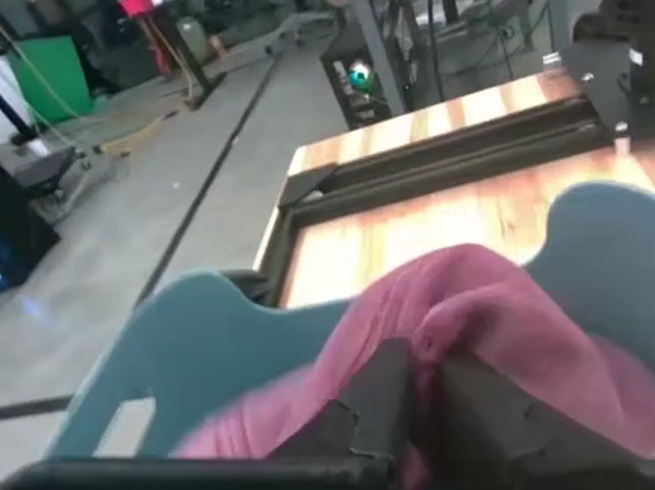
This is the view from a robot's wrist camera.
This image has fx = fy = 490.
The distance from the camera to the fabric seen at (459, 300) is 10 centimeters.
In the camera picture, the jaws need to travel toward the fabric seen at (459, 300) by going up.
